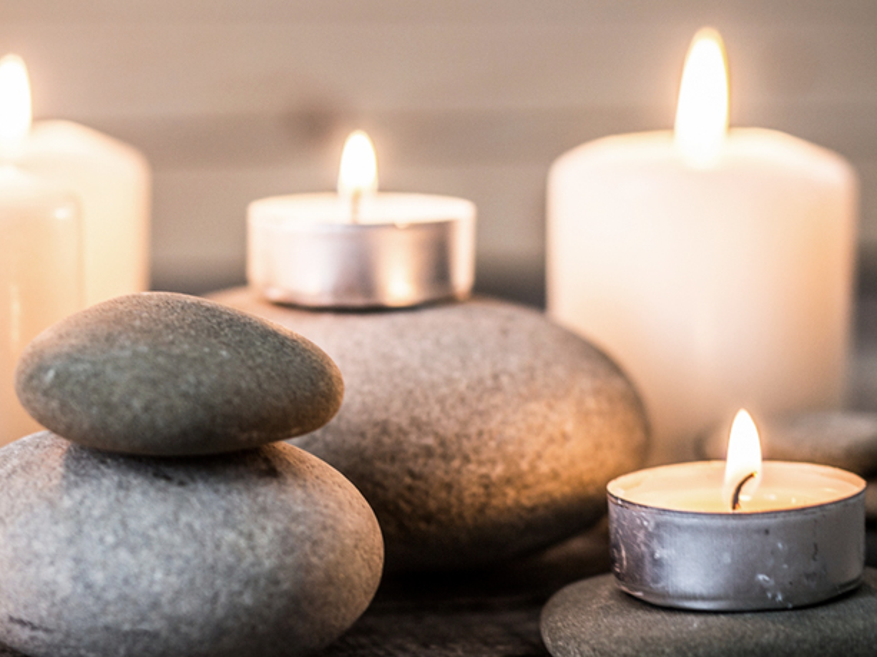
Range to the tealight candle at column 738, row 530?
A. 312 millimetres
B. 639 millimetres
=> A
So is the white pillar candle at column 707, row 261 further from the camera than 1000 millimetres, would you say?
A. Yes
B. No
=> B
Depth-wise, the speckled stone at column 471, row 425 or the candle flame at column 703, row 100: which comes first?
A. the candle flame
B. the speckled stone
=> B
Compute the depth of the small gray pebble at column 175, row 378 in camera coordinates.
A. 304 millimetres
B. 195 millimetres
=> A
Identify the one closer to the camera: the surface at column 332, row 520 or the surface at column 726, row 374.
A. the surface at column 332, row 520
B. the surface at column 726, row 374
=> A
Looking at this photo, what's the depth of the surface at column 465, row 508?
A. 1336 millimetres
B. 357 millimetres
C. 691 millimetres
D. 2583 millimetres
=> B
